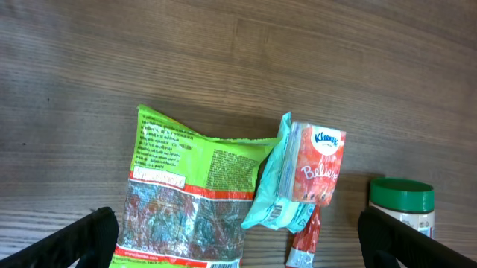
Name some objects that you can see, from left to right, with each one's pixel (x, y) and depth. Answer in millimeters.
1. green plastic food bag: [189, 195]; 232 mm
2. light blue wipes packet: [270, 210]; 242 mm
3. red snack wrapper: [301, 255]; 285 mm
4. red snack wrapper: [314, 153]; 217 mm
5. jar with green lid: [410, 202]; 262 mm

